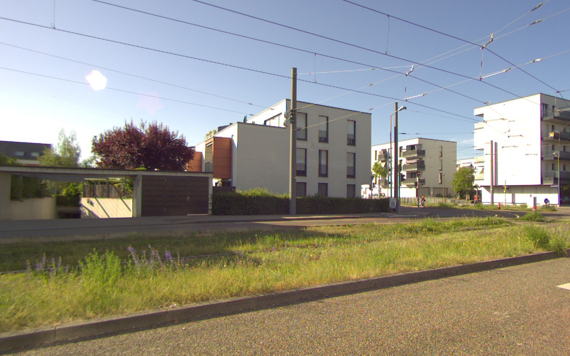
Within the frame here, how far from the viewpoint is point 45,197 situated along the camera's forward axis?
31954 millimetres

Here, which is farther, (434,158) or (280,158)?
(434,158)

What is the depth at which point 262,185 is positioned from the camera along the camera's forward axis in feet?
92.1

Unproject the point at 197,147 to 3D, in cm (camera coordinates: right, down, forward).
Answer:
(-963, -326, 3921)

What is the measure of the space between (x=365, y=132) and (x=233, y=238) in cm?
2577

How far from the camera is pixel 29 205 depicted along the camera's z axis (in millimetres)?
25629

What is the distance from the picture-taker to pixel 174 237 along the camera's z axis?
10596mm

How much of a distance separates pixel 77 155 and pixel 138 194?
3876 cm

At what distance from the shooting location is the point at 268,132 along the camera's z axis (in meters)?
28.4

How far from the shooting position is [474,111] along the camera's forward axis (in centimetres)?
6083

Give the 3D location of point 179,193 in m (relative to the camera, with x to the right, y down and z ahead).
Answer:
(-6.33, 0.92, 21.45)

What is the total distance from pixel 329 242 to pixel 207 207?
536 inches

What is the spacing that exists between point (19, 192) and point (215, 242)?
21249 mm

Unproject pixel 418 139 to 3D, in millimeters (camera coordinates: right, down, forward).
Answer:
(28779, -7931, 74414)

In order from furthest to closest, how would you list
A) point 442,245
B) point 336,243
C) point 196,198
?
point 196,198
point 336,243
point 442,245

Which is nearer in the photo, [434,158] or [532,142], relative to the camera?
[532,142]

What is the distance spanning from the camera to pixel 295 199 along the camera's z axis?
82.3ft

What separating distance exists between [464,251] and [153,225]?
11.9m

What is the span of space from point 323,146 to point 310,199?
7.14m

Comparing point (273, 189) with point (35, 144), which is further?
point (35, 144)

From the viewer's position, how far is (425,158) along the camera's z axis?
246 ft

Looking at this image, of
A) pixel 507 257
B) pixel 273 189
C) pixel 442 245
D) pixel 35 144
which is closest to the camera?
pixel 507 257

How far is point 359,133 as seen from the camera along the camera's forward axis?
1308 inches
